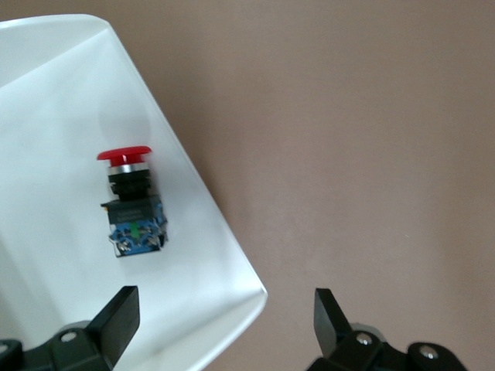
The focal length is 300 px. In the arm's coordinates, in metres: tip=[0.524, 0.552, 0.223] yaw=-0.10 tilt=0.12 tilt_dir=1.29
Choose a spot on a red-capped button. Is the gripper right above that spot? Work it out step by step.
Red-capped button: pixel (132, 204)
Going straight down, the gripper lands at: (233, 258)
Gap right in the image ≈ -0.073 m
Gap up in the image ≈ 0.048 m
Image right, in the arm's axes = (cos(yaw), sin(yaw)) = (cos(-0.10), sin(-0.10)) = (0.995, -0.100)
Image up, in the arm's axes = (-sin(yaw), cos(yaw)) = (0.100, 0.995)
Move = gap right * image right + gap up * image up = -0.073 * (0.995, -0.100) + 0.048 * (0.100, 0.995) = (-0.068, 0.055) m
Target = tip + move = (0.524, 0.552) + (-0.068, 0.055) = (0.456, 0.607) m
Length of the move = sqrt((-0.068)^2 + 0.055^2) = 0.087 m
Lined up (within 0.02 m)? 0.087 >= 0.02, so no
